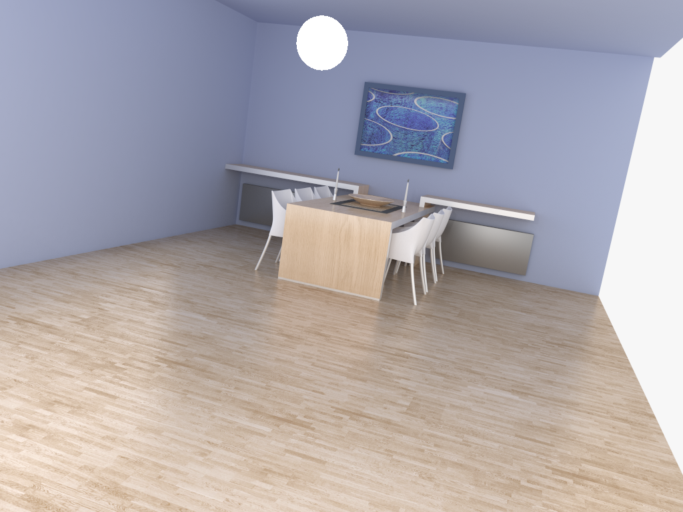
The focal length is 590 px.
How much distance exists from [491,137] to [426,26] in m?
1.50

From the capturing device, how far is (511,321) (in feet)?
17.2

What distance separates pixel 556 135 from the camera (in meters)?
6.81

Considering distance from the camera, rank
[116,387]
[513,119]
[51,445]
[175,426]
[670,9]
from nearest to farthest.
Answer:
[51,445], [175,426], [116,387], [670,9], [513,119]

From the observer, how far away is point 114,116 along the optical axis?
553 cm

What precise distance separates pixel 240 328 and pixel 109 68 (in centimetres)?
290

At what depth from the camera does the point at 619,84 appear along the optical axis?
6.54m

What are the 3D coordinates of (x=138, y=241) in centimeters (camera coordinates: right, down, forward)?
(-214, -15, 625)

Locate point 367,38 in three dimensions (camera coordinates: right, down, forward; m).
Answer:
(0.33, -2.70, 7.33)

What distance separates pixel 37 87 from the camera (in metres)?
4.65

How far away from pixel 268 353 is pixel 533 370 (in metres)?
1.83

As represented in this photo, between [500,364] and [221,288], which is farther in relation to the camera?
[221,288]

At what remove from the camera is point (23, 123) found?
458 cm

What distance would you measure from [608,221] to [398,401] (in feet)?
15.1

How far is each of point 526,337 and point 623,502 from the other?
2.30 metres

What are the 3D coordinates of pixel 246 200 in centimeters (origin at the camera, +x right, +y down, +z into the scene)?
(-130, -76, 808)

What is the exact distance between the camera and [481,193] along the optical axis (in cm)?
717

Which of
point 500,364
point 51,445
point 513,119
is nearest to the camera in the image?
point 51,445

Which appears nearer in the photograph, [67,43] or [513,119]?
[67,43]

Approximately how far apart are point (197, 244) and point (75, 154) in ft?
5.77

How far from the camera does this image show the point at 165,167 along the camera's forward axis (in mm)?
6439

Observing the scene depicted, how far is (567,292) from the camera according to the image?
6.88 m
